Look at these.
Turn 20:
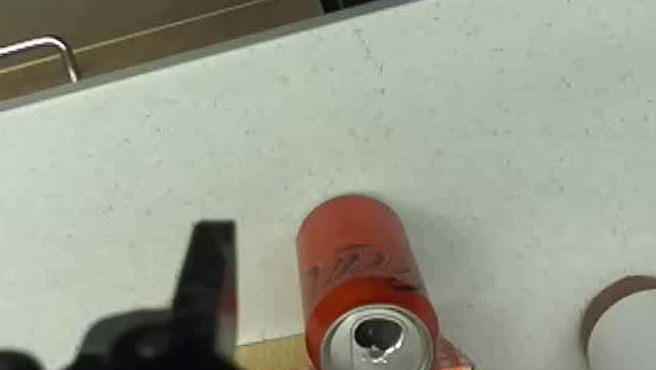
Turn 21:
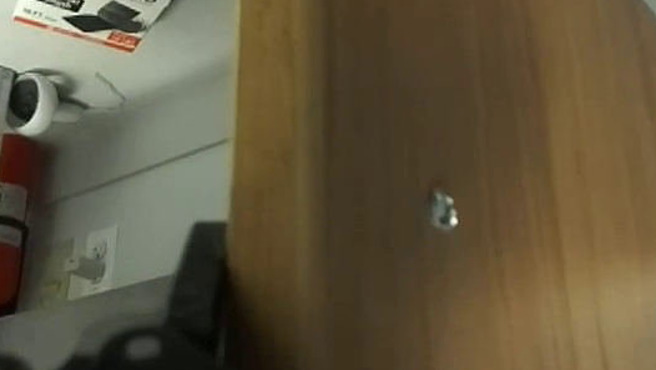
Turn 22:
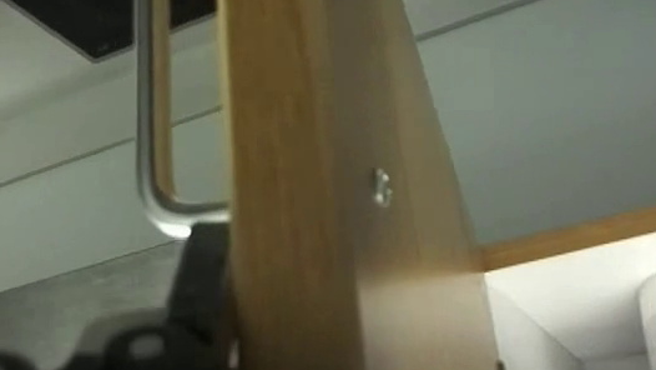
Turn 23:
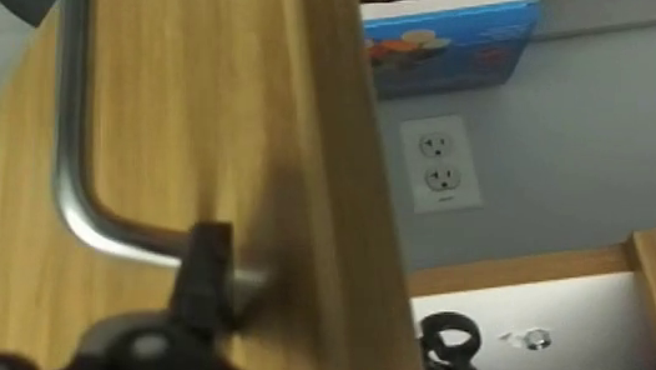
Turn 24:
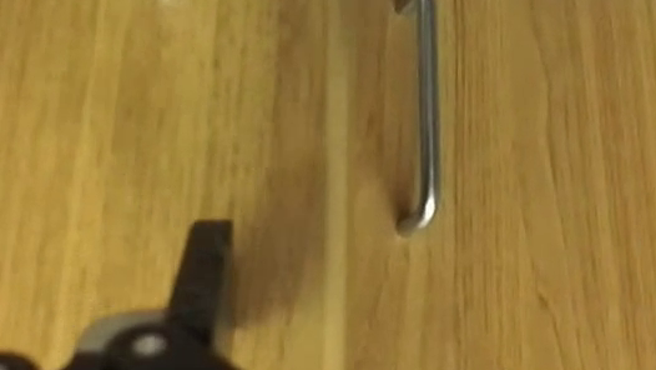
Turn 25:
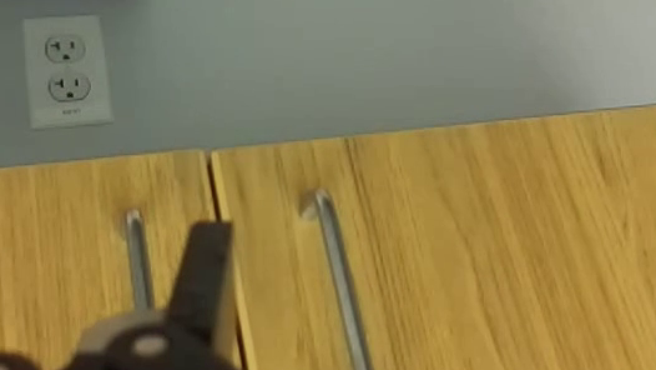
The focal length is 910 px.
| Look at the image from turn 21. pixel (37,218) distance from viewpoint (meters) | 1.52 |
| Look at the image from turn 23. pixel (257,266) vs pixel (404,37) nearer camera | pixel (257,266) |
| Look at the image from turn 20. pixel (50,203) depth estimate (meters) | 0.54 |
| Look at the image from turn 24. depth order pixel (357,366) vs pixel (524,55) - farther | pixel (524,55) |
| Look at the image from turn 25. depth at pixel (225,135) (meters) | 0.82 |
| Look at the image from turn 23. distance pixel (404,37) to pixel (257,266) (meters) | 0.69 |
